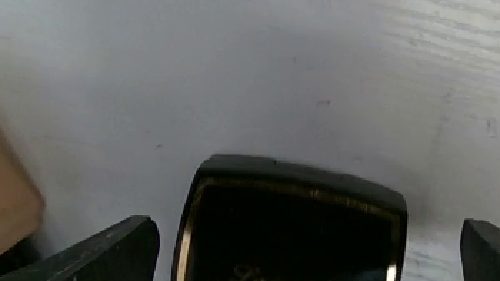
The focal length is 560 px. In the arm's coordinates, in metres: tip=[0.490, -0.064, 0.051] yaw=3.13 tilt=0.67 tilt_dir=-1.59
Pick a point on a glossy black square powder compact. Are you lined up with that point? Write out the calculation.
Glossy black square powder compact: at (290, 248)
Where the gripper would land if lowered straight down: (308, 218)
Gap right in the picture ≈ -0.006 m
Gap up in the picture ≈ -0.009 m
Picture right, in the arm's axes = (cos(yaw), sin(yaw)) = (cos(3.13), sin(3.13)) = (-1.000, 0.012)
Picture up, in the arm's axes = (-sin(yaw), cos(yaw)) = (-0.012, -1.000)
Move = gap right × picture right + gap up × picture up = -0.006 × (-1.000, 0.012) + (-0.009) × (-0.012, -1.000) = (0.006, 0.009) m
New position = tip + move = (0.490, -0.064) + (0.006, 0.009) = (0.496, -0.055) m
Length of the move = √(0.006² + 0.009²) = 0.011 m
Lined up (within 0.02 m)? 0.011 < 0.02, so yes
